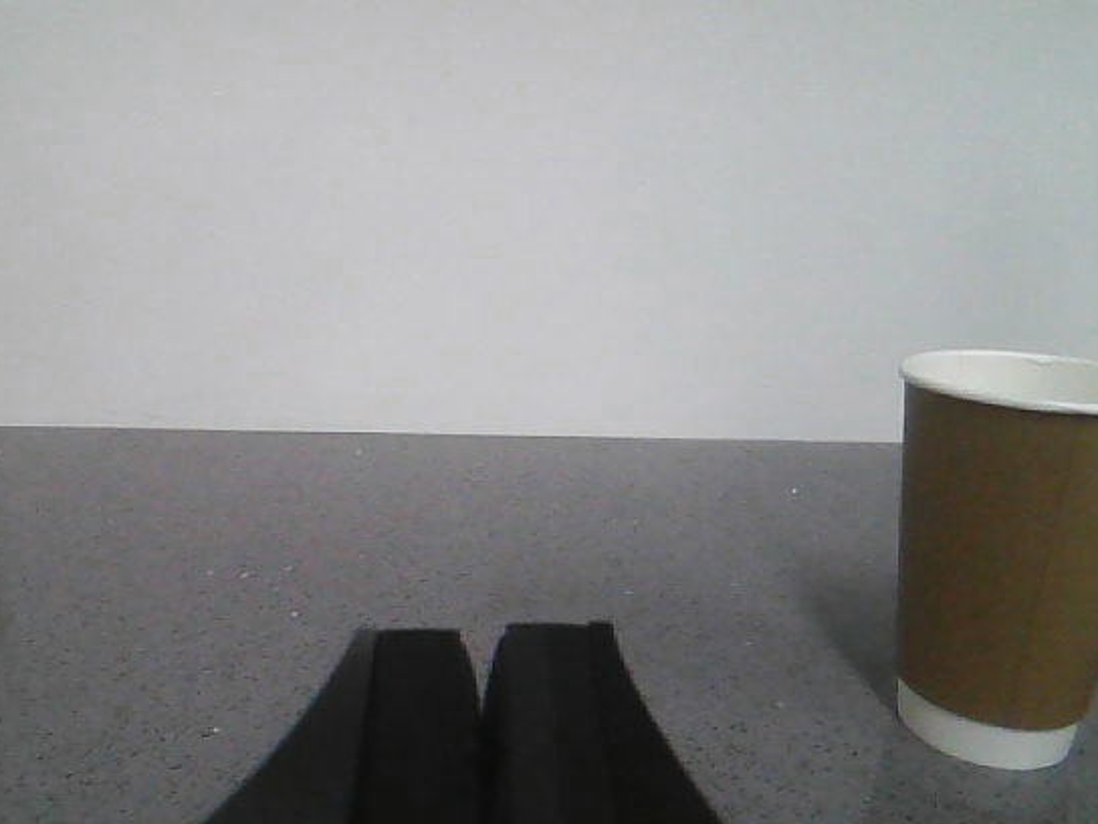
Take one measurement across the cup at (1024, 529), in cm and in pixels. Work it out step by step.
Physical span ≈ 14.9 cm
Edges: (1022, 768), (1026, 354)
Span in pixels = sqrt((1026 - 1022)^2 + (768 - 354)^2) = 414 px
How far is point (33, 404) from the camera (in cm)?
75.8
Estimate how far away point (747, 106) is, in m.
0.675
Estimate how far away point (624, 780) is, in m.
0.085
